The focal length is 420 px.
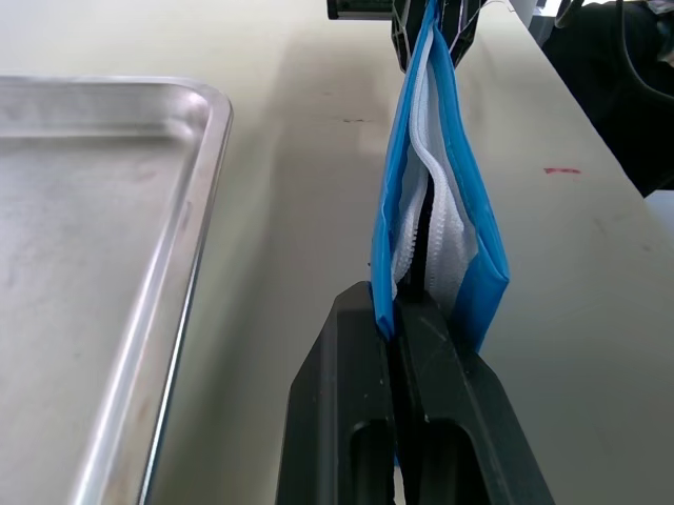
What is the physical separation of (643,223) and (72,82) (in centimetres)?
32.5

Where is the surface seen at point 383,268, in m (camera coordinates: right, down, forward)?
(0.009, 0.003, 0.077)

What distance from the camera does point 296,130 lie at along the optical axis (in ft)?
0.839

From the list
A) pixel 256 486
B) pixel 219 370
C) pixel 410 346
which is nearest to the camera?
pixel 410 346

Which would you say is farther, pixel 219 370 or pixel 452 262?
pixel 219 370

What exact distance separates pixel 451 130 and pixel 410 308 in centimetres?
4.4

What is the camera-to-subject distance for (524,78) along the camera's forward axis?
313mm

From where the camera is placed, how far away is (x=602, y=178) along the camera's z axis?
0.229 m

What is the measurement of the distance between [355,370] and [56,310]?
0.516 ft

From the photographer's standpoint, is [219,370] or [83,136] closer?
[219,370]

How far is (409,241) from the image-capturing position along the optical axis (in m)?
0.085

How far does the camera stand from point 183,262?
149 mm

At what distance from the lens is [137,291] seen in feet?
0.561

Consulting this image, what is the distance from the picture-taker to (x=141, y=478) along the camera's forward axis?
10.2 centimetres

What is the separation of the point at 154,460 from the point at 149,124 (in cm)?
21.1

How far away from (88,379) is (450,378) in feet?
0.453

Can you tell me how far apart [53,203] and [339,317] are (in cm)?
20.5

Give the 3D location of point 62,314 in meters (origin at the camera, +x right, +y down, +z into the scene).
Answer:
(-0.110, 0.025, 0.167)

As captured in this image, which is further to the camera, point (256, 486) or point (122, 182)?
point (122, 182)

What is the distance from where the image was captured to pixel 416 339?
0.067 meters

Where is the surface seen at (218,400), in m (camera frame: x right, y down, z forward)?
(-0.040, 0.051, 0.142)

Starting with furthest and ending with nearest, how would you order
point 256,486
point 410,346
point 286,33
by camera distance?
point 286,33, point 256,486, point 410,346

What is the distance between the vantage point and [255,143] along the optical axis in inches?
9.70
